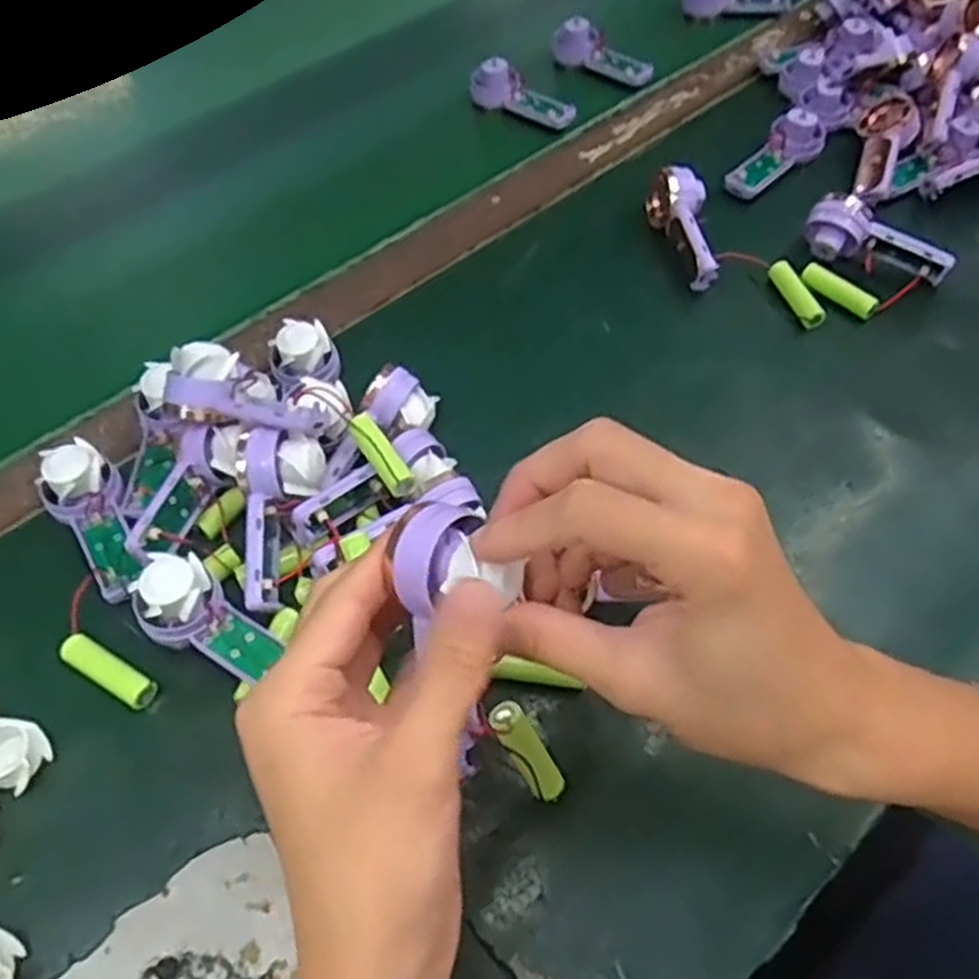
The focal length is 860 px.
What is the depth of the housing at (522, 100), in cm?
68.0
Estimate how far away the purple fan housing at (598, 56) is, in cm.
70.9
